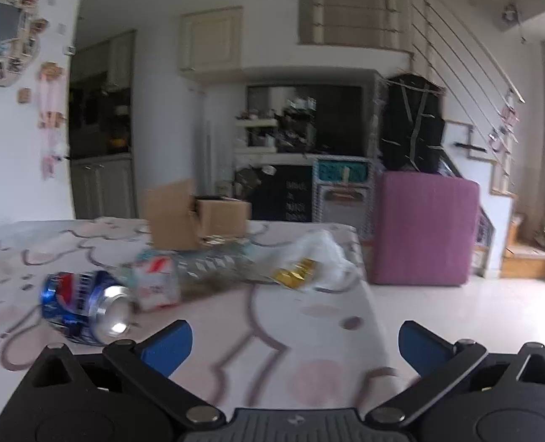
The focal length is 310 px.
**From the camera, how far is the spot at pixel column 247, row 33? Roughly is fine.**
1.9 meters

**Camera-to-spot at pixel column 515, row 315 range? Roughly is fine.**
1.5 meters

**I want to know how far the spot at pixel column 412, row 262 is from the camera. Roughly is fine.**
1.9 meters

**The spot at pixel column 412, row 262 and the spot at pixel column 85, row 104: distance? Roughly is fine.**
3.5 meters

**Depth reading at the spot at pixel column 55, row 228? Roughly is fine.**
0.8 meters

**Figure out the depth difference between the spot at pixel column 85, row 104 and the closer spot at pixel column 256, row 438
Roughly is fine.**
2.7 meters

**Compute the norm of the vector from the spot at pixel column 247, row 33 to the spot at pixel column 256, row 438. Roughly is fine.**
2.3 meters

